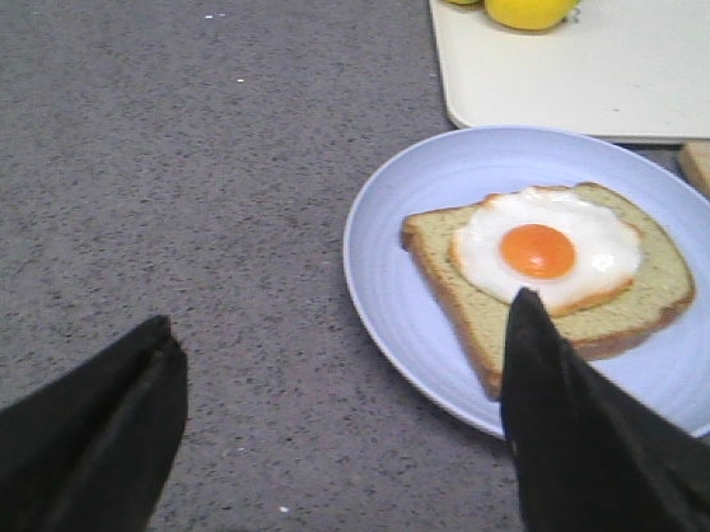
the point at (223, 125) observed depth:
0.447 m
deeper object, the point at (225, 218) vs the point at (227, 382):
the point at (225, 218)
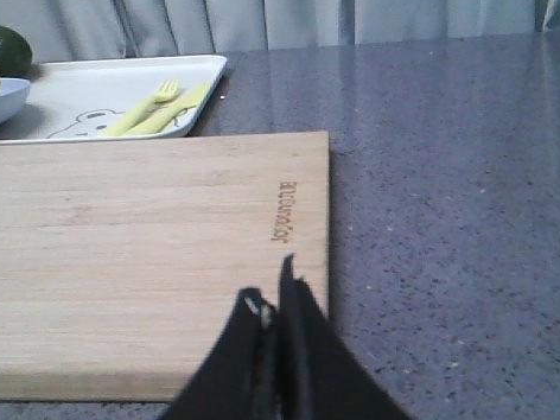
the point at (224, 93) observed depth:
0.588 m
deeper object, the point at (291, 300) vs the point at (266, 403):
the point at (291, 300)
